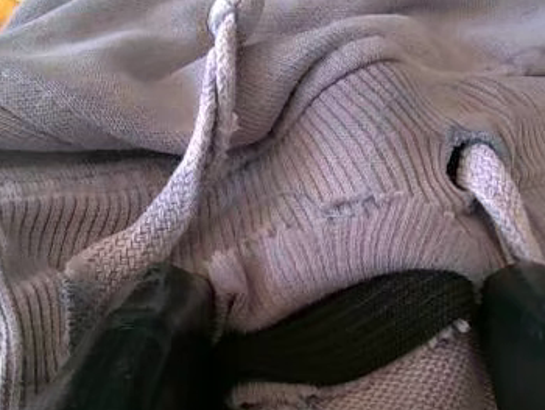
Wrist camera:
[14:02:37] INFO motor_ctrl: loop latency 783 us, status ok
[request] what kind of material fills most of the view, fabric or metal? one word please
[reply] fabric
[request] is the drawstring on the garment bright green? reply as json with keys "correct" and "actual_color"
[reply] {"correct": false, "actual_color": "pale greyish lilac"}
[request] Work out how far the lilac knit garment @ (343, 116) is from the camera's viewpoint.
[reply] about 105 mm
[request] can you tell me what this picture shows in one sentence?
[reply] it's a close-up of a greyish-lilac knit garment with a ribbed band, a thick braided drawstring and a strip of black ribbed material, with two dark gripper fingers at the bottom.
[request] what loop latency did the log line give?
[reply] the loop latency was 783 us.
